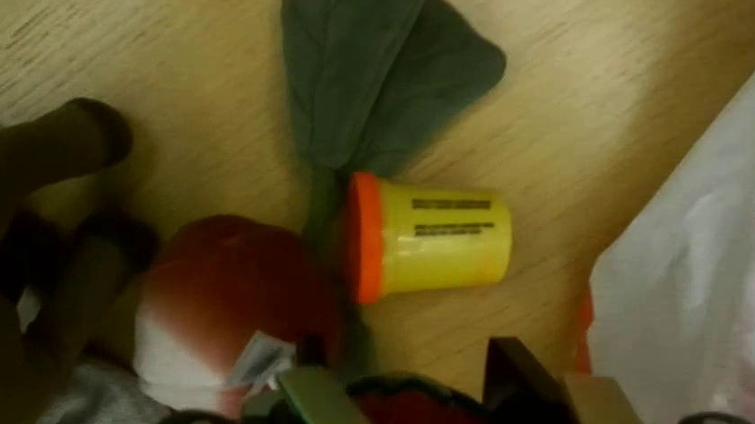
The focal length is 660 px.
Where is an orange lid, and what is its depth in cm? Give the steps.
Pixel: (365, 209)
Edge pixels: (365, 172), (365, 303)
Size in pixels = 303 - 172 = 131 px
Physical size ≈ 4.8 cm
Depth = focal length * physical size / size in pixels = 660 * 4.8 / 131 = 24.2 cm
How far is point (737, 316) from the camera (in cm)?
24.6
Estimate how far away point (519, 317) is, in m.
0.279
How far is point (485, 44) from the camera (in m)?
0.260
